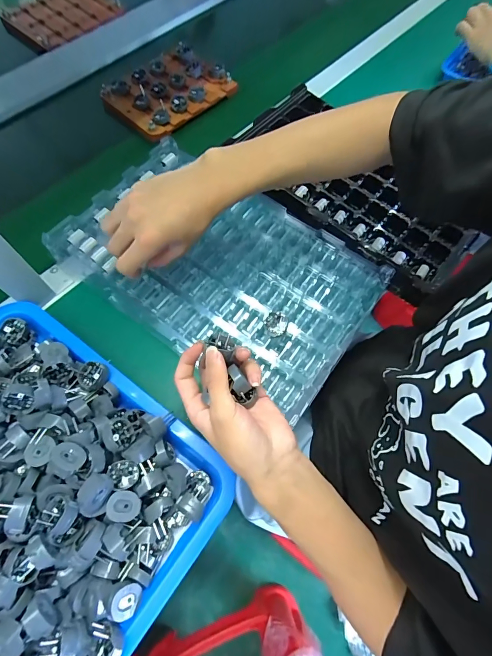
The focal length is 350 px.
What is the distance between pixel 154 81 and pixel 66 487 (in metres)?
0.659

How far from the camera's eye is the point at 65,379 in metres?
0.362

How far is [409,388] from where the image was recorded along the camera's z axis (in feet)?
0.900

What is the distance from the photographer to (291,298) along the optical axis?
1.408ft

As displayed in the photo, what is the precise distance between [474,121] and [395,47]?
566 millimetres

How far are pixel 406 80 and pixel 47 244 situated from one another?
2.540 feet

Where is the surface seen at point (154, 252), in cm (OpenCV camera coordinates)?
(-9.3, -7.6, 35.2)

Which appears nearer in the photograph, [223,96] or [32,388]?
[32,388]

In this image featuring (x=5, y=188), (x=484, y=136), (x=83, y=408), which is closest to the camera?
(x=484, y=136)

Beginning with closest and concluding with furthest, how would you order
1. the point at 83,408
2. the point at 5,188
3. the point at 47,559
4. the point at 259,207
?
the point at 47,559 → the point at 83,408 → the point at 259,207 → the point at 5,188

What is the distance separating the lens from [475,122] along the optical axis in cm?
27.3

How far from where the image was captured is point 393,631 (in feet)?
0.944

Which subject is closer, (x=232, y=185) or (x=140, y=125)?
(x=232, y=185)

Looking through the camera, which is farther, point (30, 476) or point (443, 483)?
point (30, 476)

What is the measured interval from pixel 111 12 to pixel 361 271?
745 mm

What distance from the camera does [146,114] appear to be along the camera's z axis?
0.569m

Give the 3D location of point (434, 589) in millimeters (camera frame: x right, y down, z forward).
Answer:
(130, 180, 240)

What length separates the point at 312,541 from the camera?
29.1 cm

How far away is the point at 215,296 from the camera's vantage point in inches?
16.55

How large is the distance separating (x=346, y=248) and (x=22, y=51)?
0.904 meters

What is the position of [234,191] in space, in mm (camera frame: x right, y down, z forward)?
(-11, -136, 346)

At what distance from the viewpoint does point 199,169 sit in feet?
1.103

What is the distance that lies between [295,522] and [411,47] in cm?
87.6
